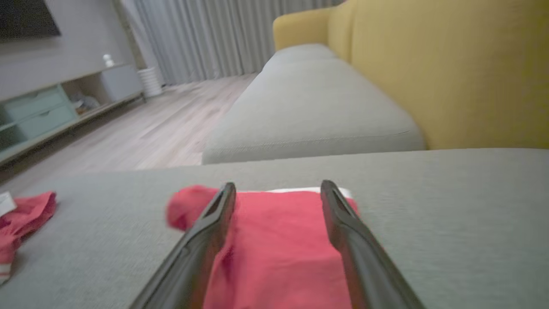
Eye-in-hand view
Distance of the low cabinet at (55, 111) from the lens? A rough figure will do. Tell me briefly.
Around 1.7 m.
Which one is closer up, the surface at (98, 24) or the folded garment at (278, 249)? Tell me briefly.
It's the folded garment at (278, 249).
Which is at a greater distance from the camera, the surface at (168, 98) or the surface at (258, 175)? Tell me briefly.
The surface at (168, 98) is the farther one.
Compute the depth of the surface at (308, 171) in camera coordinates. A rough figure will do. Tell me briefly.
Looks like 0.3 m.
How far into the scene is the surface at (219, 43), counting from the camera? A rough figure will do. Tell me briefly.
Around 3.2 m.
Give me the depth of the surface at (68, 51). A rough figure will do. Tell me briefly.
I'd say 2.1 m.
